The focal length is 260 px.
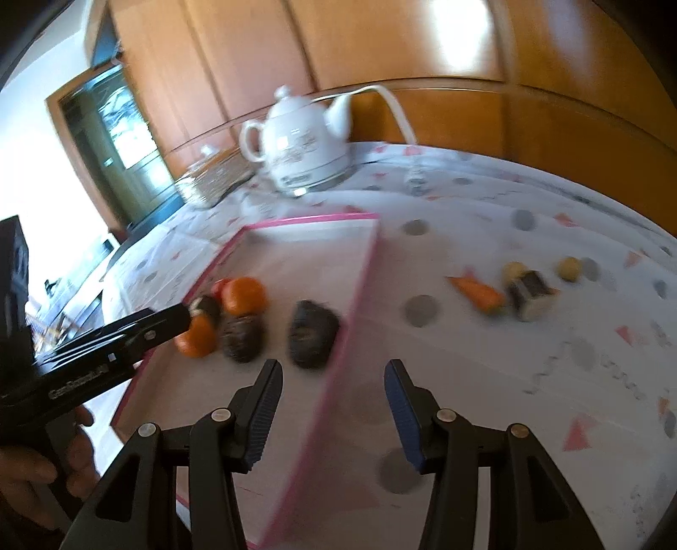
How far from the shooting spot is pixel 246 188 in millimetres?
542

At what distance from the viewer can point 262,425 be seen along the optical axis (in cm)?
7.5

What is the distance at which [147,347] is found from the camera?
0.373ft

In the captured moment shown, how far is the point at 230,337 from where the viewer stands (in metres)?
0.199

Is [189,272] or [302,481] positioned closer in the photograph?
[302,481]

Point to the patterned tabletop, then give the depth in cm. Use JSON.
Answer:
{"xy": [528, 360], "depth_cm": 14.8}

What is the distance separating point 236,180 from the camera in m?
0.573

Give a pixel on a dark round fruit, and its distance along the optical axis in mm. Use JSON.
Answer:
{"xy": [313, 334], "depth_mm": 175}

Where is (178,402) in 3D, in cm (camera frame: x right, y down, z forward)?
(-13.9, 9.7, 19.2)

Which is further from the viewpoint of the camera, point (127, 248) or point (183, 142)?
point (183, 142)

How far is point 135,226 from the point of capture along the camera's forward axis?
3.020 meters

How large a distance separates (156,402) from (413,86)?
1.857 ft

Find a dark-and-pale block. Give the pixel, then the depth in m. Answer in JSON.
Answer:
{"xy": [530, 295], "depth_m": 0.153}

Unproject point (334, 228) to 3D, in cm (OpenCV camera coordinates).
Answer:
(0.2, -7.5, 28.8)

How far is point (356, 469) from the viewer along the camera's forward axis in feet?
0.432

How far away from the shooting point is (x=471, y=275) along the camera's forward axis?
21.3 centimetres

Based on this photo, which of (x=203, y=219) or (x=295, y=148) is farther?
(x=203, y=219)

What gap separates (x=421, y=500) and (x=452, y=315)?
0.453 feet

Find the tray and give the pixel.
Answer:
[355, 291]

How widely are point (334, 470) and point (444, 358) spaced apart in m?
0.106

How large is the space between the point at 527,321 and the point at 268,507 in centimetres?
23.5

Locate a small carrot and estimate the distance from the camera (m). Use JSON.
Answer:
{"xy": [477, 293], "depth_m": 0.185}
